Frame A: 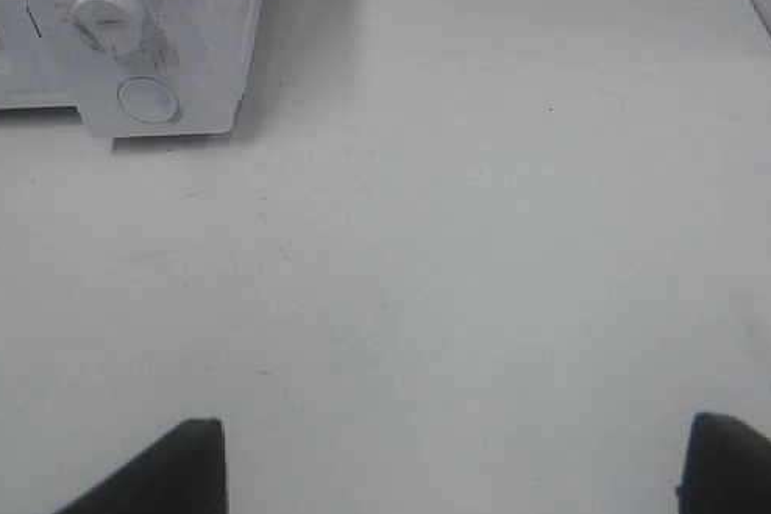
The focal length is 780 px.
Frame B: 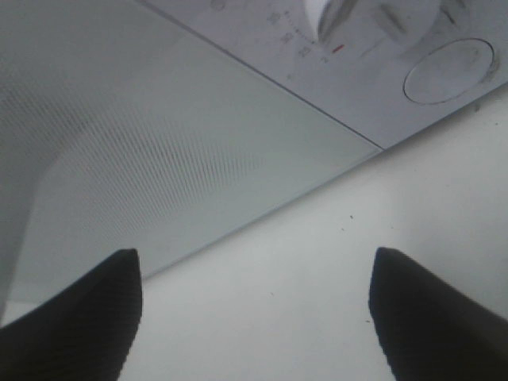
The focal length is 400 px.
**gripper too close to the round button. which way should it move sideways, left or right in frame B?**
Left

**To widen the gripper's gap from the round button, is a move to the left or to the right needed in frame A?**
Right

